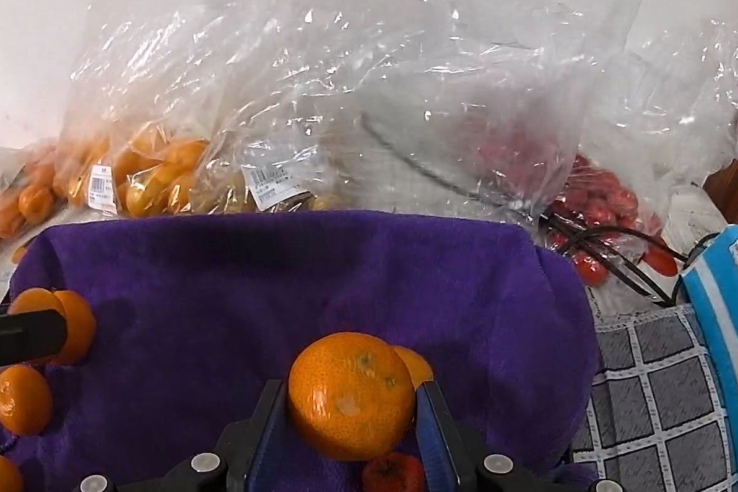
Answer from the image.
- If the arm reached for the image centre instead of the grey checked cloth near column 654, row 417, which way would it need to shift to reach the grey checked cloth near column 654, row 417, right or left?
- Right.
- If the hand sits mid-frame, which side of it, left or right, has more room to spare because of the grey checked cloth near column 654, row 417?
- Left.
